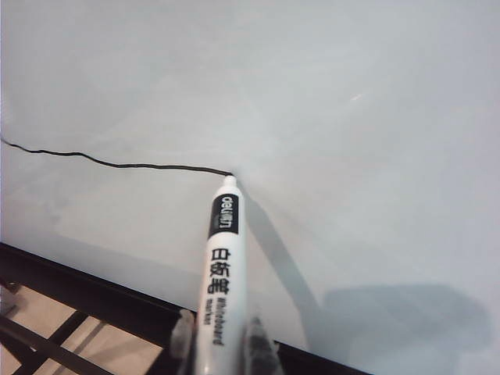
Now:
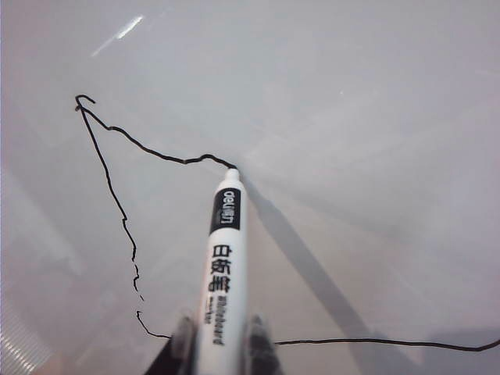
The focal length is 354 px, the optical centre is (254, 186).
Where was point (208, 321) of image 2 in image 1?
on the gripper
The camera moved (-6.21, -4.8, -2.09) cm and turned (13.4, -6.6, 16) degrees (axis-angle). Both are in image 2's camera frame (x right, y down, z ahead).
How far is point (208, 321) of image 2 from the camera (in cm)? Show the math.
Same point in image 1: it moves with the camera, so can't triangulate
Depth ≈ 9.0 cm
